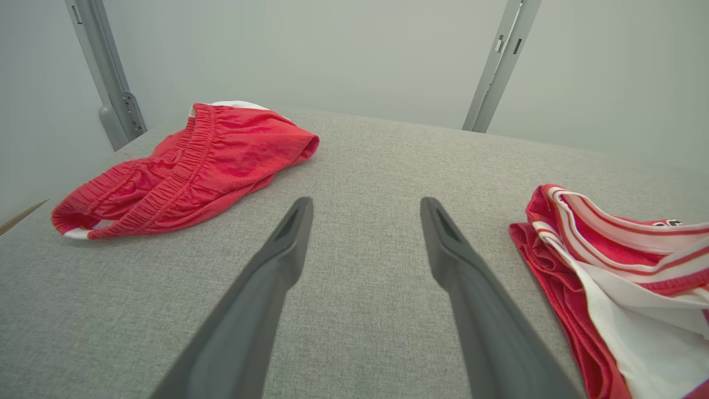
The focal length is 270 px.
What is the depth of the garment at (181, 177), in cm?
24.0
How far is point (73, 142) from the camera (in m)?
0.572
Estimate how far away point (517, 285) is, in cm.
21.5
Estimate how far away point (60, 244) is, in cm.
20.5
